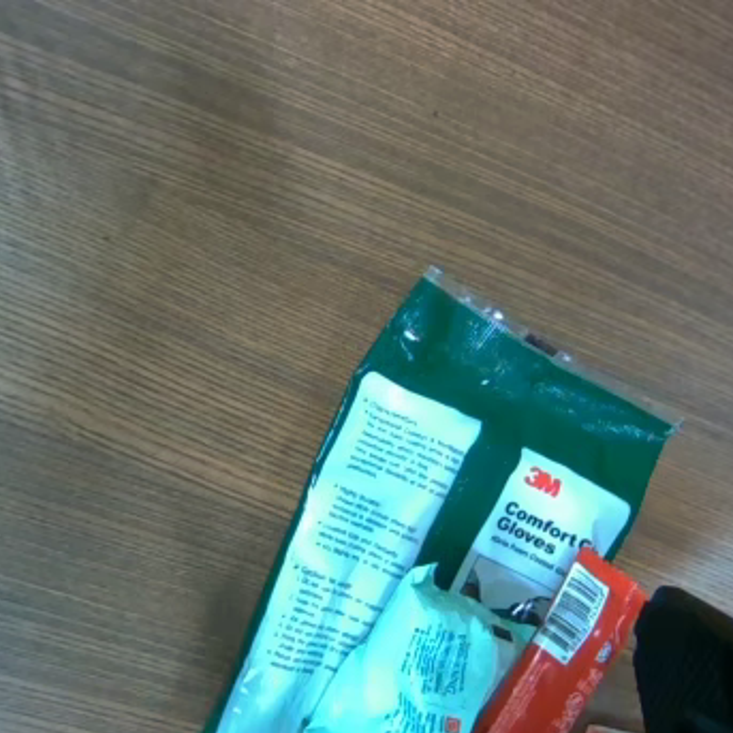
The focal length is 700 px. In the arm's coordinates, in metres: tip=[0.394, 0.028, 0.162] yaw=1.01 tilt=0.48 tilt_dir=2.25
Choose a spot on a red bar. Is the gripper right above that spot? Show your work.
Red bar: at (552, 642)
Going straight down, the gripper lands at: (198, 472)
Error right in the picture ≈ 0.120 m
Error up in the picture ≈ -0.056 m
Picture right, in the arm's axes = (cos(yaw), sin(yaw)) = (cos(1.01), sin(1.01)) = (0.532, 0.847)
Picture up, in the arm's axes = (-sin(yaw), cos(yaw)) = (-0.847, 0.532)
Move = error right * picture right + error up * picture up = 0.120 * (0.532, 0.847) + (-0.056) * (-0.847, 0.532) = (0.111, 0.072) m
Target = tip + move = (0.394, 0.028) + (0.111, 0.072) = (0.505, 0.100) m
Distance to move = sqrt(0.111^2 + 0.072^2) = 0.132 m
Lined up (within 0.02 m)? 0.132 >= 0.02, so no
